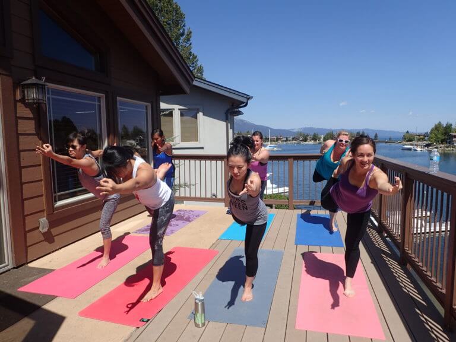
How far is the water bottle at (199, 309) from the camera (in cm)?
214.8
